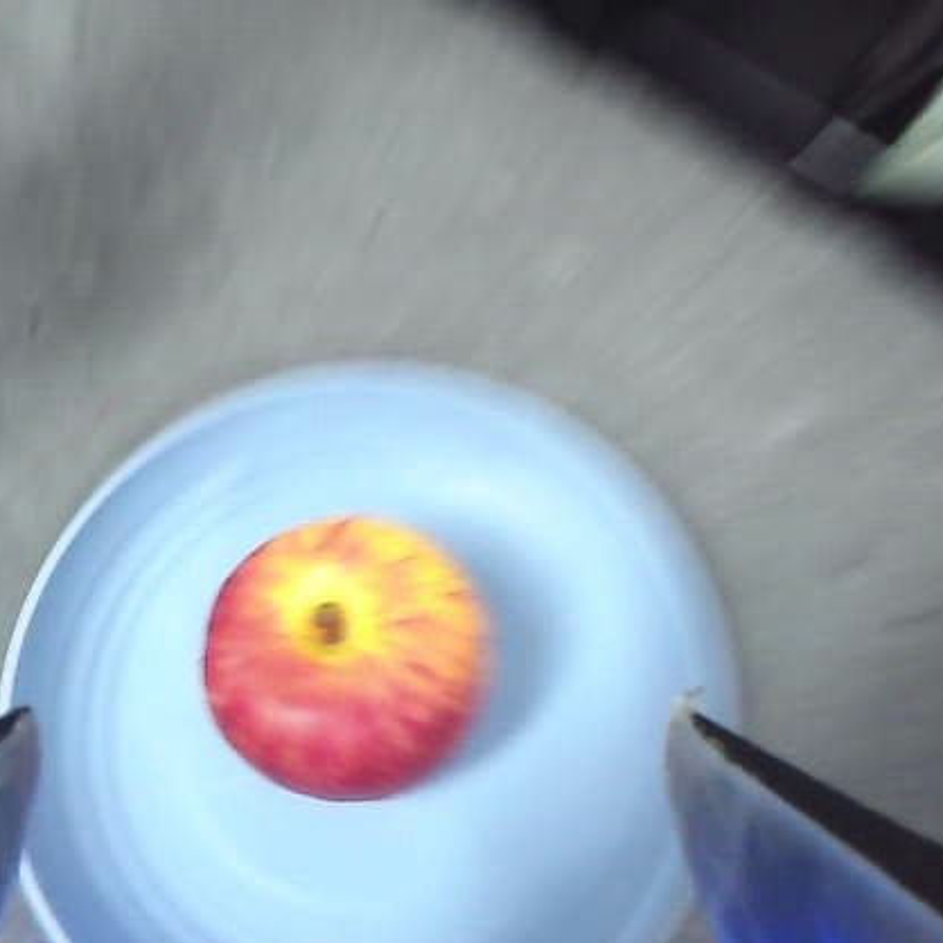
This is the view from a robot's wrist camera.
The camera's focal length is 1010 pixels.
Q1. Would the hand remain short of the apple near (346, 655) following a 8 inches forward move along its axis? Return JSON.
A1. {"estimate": false}

